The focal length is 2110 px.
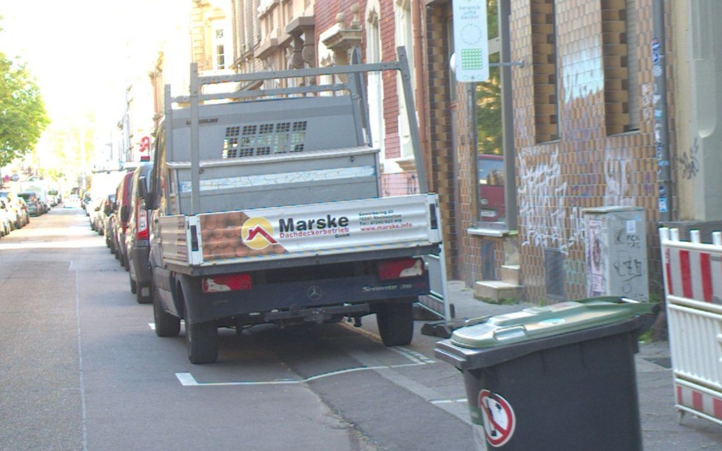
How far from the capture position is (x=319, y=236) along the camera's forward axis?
56.1 ft

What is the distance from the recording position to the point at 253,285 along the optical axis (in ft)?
56.7

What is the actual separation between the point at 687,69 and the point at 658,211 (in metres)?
1.20

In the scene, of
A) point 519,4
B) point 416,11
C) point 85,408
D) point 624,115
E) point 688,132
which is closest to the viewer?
point 85,408

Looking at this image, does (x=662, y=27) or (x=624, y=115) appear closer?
(x=662, y=27)

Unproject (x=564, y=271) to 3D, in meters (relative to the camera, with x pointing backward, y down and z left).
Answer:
(-21.51, 0.46, -2.06)

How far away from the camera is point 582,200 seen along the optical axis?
809 inches

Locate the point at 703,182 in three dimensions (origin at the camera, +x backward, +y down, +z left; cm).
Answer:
(-1655, -33, -266)

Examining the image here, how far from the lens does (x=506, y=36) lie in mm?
22089

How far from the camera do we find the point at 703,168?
1654 cm

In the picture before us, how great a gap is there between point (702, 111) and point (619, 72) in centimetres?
234

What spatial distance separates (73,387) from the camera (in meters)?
16.1

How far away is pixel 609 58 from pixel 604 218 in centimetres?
201

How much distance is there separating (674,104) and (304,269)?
15.0ft

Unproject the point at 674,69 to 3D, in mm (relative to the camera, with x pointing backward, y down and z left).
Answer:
(-16600, -1210, -2444)

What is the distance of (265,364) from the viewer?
58.4ft

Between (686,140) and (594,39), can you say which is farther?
(594,39)

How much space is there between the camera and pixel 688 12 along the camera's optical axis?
16588 mm

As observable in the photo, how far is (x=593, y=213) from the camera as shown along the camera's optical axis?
2000 cm

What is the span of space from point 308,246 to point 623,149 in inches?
132

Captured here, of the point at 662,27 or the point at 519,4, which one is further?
the point at 519,4

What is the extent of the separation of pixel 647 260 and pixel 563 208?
4344mm

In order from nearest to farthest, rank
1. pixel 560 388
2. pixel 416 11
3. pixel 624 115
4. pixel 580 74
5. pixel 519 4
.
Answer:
pixel 560 388
pixel 624 115
pixel 580 74
pixel 519 4
pixel 416 11
